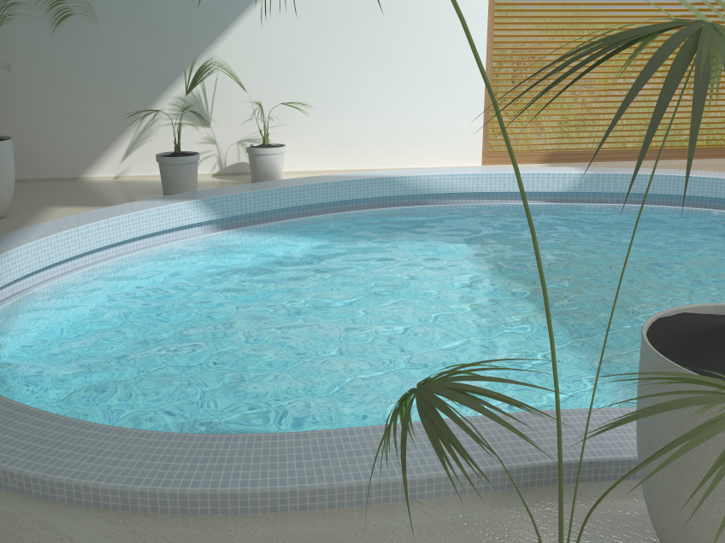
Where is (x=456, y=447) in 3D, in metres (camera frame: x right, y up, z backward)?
(0.16, -0.30, -1.32)

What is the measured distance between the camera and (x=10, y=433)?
103 inches

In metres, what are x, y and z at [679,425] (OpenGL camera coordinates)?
(0.74, -0.36, -1.80)

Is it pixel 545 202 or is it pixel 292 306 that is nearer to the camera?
pixel 292 306

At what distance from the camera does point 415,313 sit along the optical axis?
475 centimetres

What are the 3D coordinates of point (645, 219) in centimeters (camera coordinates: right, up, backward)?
(268, 49, -724)

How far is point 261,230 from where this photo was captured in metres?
6.84

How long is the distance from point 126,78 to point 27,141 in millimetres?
1222

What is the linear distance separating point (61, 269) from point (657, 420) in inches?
187

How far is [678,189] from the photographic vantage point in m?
7.70

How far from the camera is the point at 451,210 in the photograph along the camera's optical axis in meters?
7.66

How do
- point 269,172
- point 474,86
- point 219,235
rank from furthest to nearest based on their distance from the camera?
point 474,86 > point 269,172 > point 219,235

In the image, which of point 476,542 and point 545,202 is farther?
point 545,202

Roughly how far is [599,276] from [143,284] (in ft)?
10.7

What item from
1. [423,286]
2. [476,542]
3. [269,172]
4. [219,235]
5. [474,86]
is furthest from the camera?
[474,86]

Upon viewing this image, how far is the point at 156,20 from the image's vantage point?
765 centimetres

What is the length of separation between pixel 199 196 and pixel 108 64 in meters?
2.16

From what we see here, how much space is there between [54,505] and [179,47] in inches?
247

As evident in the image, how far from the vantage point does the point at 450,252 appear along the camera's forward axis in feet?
20.1

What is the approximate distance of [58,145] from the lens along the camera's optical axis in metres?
7.85

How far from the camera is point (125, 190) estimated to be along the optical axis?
7344 millimetres

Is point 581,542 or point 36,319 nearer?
point 581,542

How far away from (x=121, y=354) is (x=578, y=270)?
3324 mm
